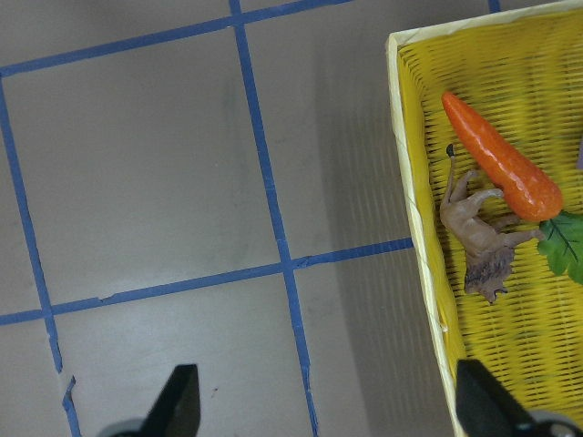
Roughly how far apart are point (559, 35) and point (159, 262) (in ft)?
1.355

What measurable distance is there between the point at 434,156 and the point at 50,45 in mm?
381

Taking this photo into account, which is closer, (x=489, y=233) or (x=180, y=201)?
(x=489, y=233)

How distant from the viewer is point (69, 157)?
41.2cm

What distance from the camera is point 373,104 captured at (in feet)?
1.308

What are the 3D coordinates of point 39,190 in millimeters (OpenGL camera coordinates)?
(-250, 27, -416)

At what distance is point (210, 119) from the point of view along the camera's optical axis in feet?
1.328

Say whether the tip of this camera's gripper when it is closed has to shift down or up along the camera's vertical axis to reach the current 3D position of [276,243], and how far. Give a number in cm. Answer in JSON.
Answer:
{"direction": "up", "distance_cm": 3.3}

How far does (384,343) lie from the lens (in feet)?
1.355

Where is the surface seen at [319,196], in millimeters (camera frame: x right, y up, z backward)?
(25, 21, -406)

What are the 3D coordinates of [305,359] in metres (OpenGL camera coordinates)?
(0.012, -0.138, -0.417)

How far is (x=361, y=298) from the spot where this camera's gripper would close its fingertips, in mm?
257

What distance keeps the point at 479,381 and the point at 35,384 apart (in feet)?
1.500

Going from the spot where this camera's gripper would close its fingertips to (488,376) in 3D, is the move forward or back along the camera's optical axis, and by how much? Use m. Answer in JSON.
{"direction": "back", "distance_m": 0.030}

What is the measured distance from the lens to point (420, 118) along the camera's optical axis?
1.248 feet

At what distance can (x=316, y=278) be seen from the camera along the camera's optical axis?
41.1 centimetres

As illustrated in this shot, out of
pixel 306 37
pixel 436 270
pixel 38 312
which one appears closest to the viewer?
pixel 436 270

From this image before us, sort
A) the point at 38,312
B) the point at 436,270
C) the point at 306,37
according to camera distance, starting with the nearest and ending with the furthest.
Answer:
1. the point at 436,270
2. the point at 306,37
3. the point at 38,312

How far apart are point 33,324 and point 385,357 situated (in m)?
0.354

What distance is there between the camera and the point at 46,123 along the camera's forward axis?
1.348 feet

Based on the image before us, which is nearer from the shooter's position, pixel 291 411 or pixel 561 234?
pixel 561 234

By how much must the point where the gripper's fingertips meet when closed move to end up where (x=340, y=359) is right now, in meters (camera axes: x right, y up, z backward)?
(0.034, -0.080, -0.255)

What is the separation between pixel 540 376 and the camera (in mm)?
403

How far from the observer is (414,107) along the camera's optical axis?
369 millimetres

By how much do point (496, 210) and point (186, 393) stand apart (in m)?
0.353

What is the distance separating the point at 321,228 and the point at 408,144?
118 mm
